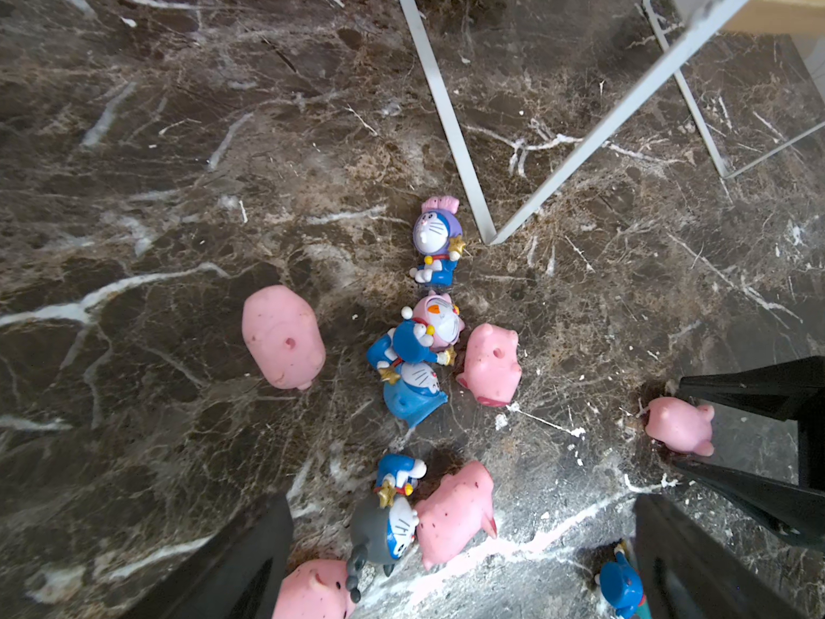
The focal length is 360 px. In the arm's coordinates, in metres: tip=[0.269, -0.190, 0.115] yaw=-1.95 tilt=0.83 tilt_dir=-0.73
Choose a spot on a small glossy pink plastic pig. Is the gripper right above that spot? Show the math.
Small glossy pink plastic pig: at (680, 422)
Going straight down, the gripper lands at: (397, 471)
Gap right in the image ≈ 0.188 m
Gap up in the image ≈ 0.021 m
Image right, in the arm's axes = (cos(yaw), sin(yaw)) = (cos(-1.95), sin(-1.95)) = (-0.370, -0.929)
Image up, in the arm's axes = (-sin(yaw), cos(yaw)) = (0.929, -0.370)
Move = gap right · image right + gap up · image up = 0.188 · (-0.370, -0.929) + 0.021 · (0.929, -0.370) = (-0.050, -0.182) m
New position = tip + move = (0.269, -0.190) + (-0.050, -0.182) = (0.219, -0.372) m
Length of the move = √((-0.050)² + (-0.182)²) = 0.189 m
Lined up (within 0.02 m)? 0.189 ≥ 0.02, so no
